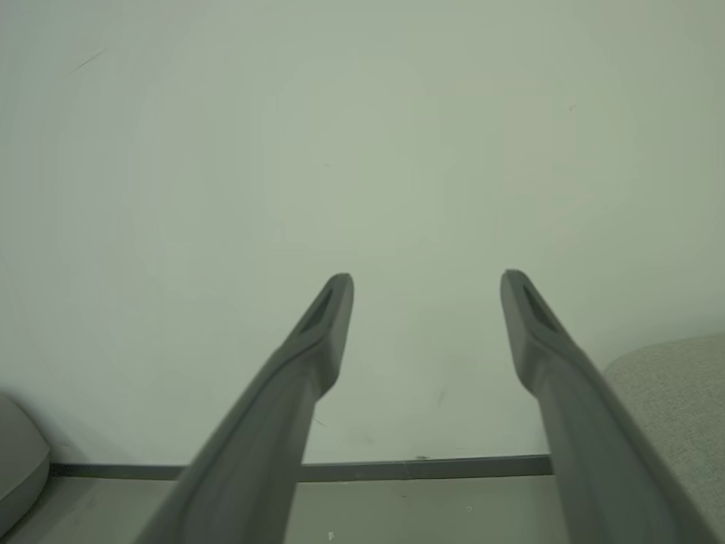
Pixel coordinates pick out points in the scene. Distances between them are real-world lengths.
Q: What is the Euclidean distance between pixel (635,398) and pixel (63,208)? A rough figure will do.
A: 874 mm
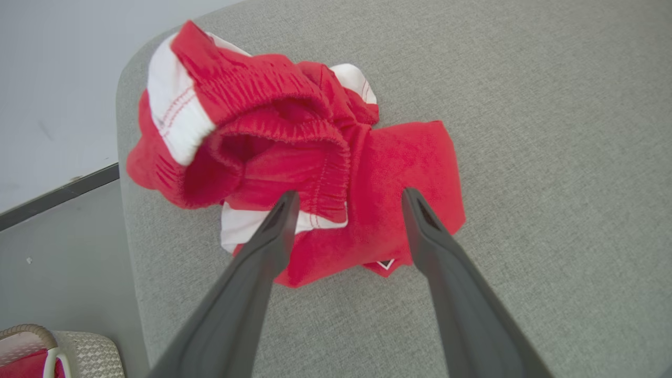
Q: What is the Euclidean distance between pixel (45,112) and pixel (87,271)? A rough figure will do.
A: 302 mm
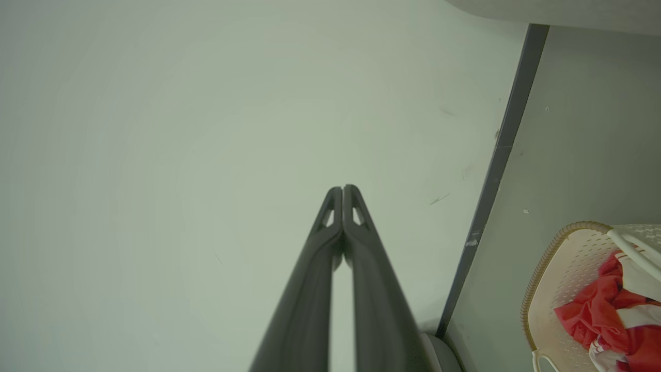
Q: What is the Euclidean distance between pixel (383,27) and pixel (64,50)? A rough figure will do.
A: 545 mm
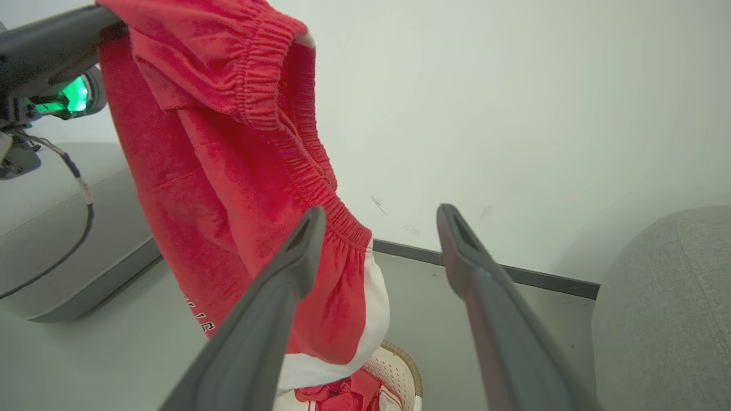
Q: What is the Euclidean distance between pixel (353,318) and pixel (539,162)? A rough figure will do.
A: 453 mm
